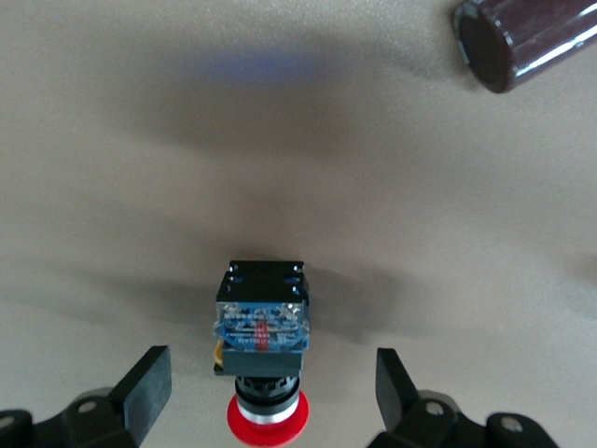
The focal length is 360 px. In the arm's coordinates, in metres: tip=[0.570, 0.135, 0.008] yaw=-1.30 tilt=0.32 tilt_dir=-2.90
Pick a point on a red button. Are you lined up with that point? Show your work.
Red button: at (263, 365)
Where the gripper would land: (277, 356)
Offset right in the picture ≈ -0.004 m
Offset up in the picture ≈ 0.012 m (as if seen from straight overhead; perspective puts the point's pixel below the landing spot)
Picture right, in the arm's axes = (cos(yaw), sin(yaw)) = (cos(-1.30), sin(-1.30)) = (0.267, -0.964)
Picture up, in the arm's axes = (-sin(yaw), cos(yaw)) = (0.964, 0.267)
Move = offset right × picture right + offset up × picture up = -0.004 × (0.267, -0.964) + 0.012 × (0.964, 0.267) = (0.011, 0.007) m
New position = tip + move = (0.570, 0.135) + (0.011, 0.007) = (0.581, 0.142) m
Distance to move = √(0.011² + 0.007²) = 0.013 m
Lined up (within 0.02 m)? 0.013 < 0.02, so yes
